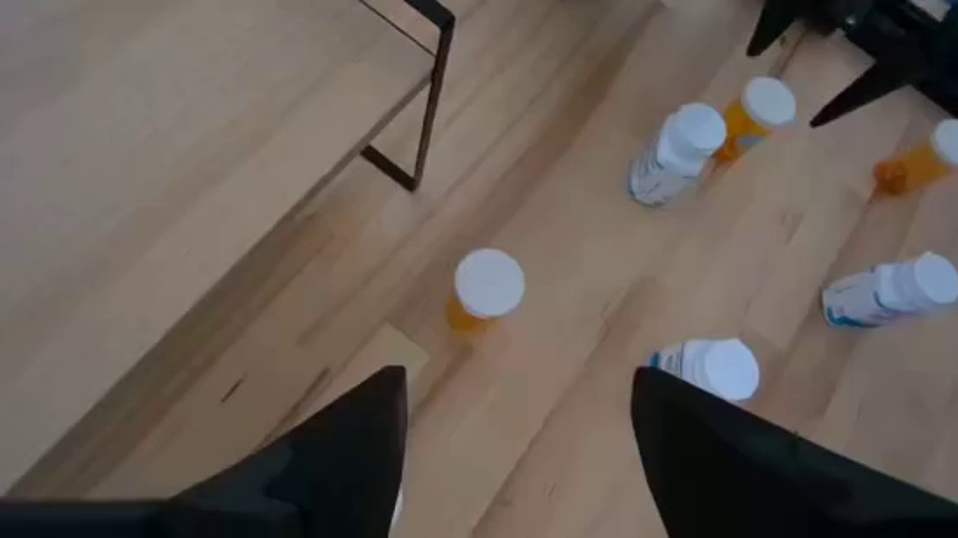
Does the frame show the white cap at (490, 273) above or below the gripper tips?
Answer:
above
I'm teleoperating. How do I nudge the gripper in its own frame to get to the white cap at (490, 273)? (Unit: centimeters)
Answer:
left: 0.2 / down: 5.3 / forward: 24.9
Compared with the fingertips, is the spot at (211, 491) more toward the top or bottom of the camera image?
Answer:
bottom
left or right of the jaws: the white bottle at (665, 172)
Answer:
right
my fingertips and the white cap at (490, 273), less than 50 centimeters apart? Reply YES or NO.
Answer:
YES
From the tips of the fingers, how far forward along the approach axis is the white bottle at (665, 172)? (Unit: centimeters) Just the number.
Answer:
34.2
